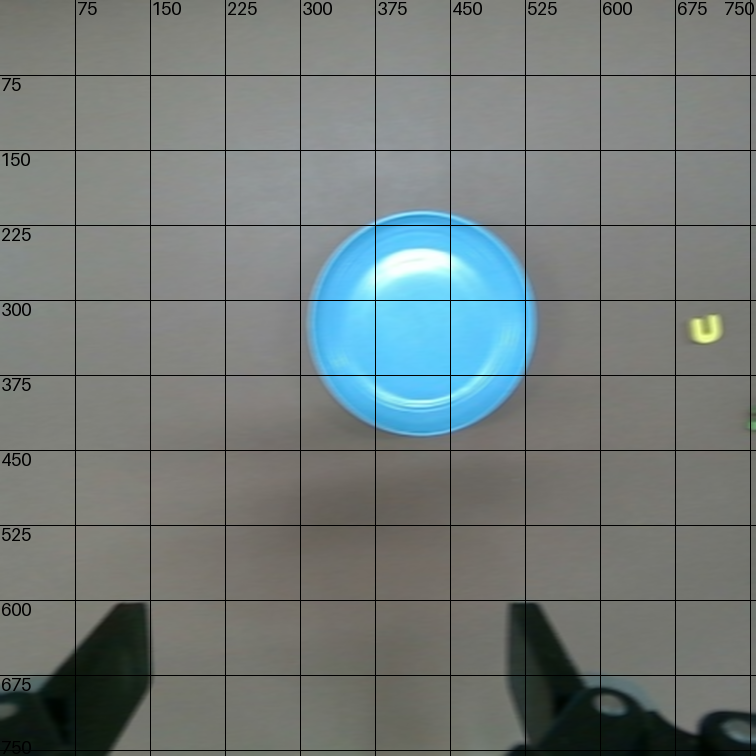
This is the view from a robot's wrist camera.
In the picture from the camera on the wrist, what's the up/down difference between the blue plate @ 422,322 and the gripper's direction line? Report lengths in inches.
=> Up: 3.3 in
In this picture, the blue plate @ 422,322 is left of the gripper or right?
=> Right
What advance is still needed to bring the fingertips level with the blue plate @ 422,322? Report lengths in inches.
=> About 15.7 in
